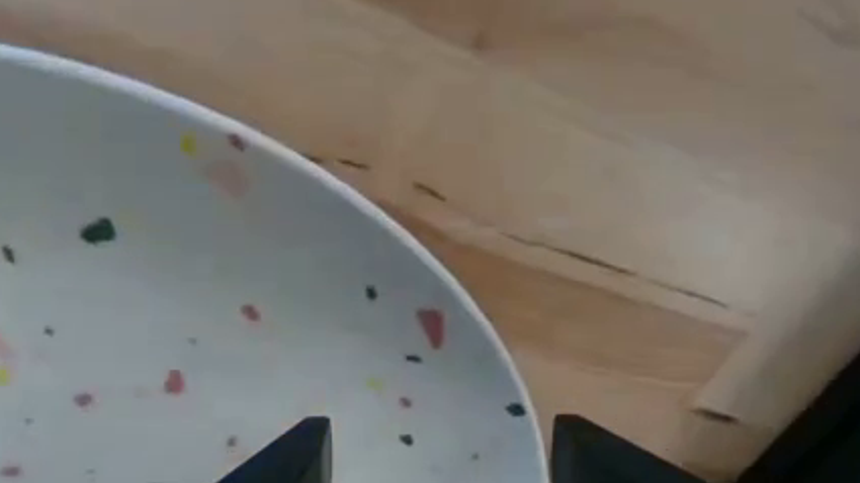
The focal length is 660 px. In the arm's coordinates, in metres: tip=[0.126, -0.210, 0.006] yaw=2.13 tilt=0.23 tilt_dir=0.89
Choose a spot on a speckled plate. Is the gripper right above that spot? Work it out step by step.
Speckled plate: pixel (61, 285)
Spot straight below the gripper: (436, 404)
Error right in the picture ≈ -0.059 m
Error up in the picture ≈ 0.026 m
Picture right, in the arm's axes = (cos(yaw), sin(yaw)) = (cos(2.13), sin(2.13)) = (-0.531, 0.848)
Picture up, in the arm's axes = (-sin(yaw), cos(yaw)) = (-0.848, -0.531)
Move = error right × picture right + error up × picture up = -0.059 × (-0.531, 0.848) + 0.026 × (-0.848, -0.531) = (0.009, -0.064) m
Target = tip + move = (0.126, -0.210) + (0.009, -0.064) = (0.135, -0.274) m
Length of the move = √(0.009² + (-0.064)²) = 0.065 m
Lined up (within 0.02 m)? 0.065 ≥ 0.02, so no
